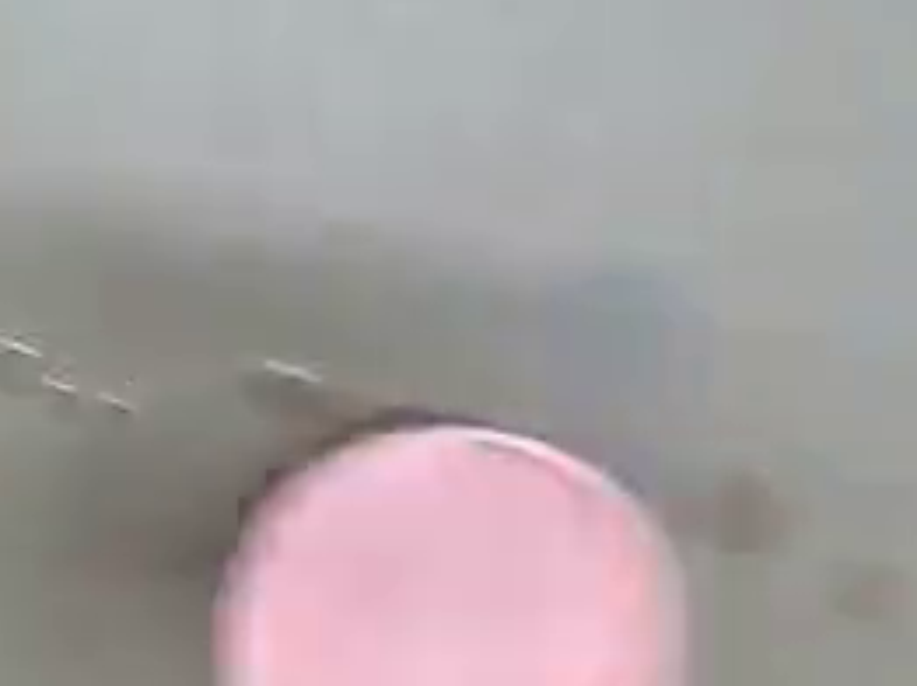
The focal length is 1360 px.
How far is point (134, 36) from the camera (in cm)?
41.9
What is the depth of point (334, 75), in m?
0.424
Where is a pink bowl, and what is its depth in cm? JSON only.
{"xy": [449, 628], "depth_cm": 44.4}
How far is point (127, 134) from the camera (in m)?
0.425
